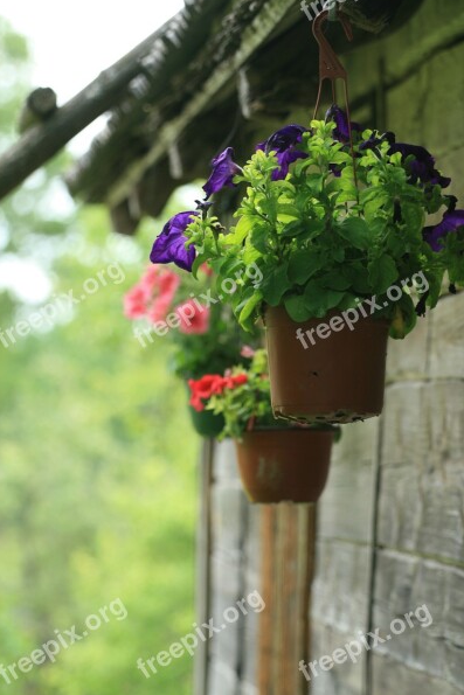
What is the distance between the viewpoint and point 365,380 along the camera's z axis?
4508 mm

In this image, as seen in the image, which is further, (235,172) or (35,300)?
(35,300)

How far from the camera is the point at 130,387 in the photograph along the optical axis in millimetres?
26312

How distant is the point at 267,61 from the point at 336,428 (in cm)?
122

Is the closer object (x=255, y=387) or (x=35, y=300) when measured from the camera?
(x=255, y=387)

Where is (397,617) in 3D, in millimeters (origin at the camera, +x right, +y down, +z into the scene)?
(490, 797, 6024)

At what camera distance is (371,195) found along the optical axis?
4.28m

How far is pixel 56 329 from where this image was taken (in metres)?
41.7

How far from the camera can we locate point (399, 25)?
6.07 m

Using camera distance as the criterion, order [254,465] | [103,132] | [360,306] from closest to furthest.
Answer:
[360,306] → [254,465] → [103,132]

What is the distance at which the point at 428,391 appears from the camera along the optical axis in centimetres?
593

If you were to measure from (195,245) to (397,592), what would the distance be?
186 cm

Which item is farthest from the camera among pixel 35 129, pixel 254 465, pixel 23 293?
pixel 23 293

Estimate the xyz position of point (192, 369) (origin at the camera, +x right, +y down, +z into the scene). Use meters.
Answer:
(-0.15, 0.08, 7.59)

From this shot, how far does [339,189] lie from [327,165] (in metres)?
0.06

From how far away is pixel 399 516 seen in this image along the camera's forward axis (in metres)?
6.11

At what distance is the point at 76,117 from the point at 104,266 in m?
21.1

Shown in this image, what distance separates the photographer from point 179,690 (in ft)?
82.0

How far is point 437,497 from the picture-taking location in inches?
225

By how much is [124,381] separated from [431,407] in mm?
21799

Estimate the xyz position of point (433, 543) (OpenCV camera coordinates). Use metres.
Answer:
(0.56, 0.55, 5.70)

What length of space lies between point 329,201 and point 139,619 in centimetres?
1872
